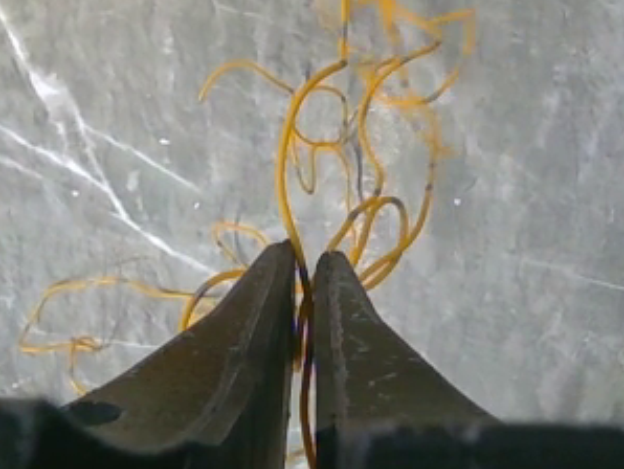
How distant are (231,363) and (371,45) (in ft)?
0.76

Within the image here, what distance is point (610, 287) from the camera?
303 mm

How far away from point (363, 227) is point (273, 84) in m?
0.07

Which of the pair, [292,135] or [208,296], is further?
[208,296]

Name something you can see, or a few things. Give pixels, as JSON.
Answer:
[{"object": "yellow cables", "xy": [352, 109]}]

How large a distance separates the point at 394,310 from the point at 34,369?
0.17m

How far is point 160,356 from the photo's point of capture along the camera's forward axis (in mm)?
96

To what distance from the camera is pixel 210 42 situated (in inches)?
12.81

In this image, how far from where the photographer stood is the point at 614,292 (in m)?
0.30

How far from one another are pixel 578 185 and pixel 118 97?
0.19m

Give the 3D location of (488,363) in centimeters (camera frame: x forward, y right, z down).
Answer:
(32.4, 7.0, 5.0)

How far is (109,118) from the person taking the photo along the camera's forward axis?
1.139 ft

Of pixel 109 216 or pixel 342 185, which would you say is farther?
pixel 109 216

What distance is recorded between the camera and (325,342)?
0.10 meters

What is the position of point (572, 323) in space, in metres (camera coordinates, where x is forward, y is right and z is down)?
(0.310, 0.099, 0.033)

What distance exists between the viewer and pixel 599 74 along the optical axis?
0.28 m

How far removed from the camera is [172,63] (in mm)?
332

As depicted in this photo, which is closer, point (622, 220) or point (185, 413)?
point (185, 413)
